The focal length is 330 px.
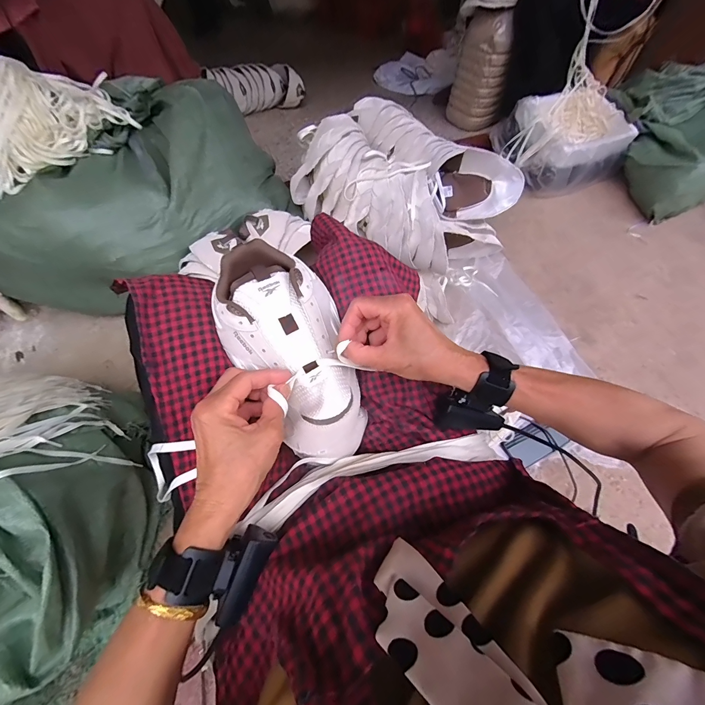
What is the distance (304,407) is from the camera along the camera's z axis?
14.04 inches

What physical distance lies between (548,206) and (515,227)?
14.4cm

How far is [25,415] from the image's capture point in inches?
18.74

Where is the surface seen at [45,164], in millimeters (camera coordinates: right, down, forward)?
(-567, -348, 615)

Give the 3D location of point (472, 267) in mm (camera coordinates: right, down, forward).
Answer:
(350, -247, 973)

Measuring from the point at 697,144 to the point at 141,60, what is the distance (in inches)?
65.33

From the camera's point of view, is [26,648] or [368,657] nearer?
[368,657]

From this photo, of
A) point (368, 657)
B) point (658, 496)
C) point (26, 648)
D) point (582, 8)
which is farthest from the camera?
point (582, 8)

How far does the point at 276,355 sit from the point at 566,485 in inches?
29.14

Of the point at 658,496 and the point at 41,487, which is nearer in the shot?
the point at 658,496

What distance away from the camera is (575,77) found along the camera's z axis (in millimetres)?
1091

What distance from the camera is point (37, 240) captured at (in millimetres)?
594

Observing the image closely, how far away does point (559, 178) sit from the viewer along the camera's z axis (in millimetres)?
1063

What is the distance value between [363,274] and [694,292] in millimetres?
1236

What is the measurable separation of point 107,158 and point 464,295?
86.5 cm

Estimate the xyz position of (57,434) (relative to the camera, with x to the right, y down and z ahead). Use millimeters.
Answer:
(-434, 121, 491)

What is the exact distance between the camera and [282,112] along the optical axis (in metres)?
1.336

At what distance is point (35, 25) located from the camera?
0.797 meters

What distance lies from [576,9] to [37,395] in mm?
1600

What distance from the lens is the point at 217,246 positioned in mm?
659

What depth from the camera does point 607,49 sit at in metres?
1.064

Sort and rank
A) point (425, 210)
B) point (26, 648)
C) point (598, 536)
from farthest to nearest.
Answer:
point (425, 210) > point (26, 648) > point (598, 536)

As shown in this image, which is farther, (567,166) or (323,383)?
(567,166)
